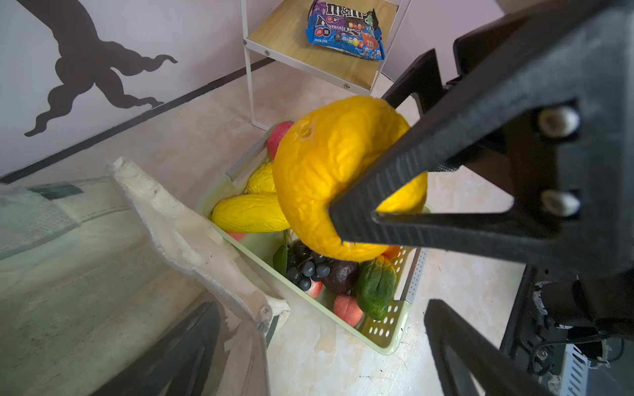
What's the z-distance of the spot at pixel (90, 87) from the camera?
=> Approx. 37 cm
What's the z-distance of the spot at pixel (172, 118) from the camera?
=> Approx. 44 cm
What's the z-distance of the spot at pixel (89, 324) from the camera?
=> Approx. 22 cm
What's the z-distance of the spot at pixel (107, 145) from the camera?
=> Approx. 39 cm
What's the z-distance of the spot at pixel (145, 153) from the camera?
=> Approx. 39 cm
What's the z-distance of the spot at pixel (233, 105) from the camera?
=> Approx. 48 cm
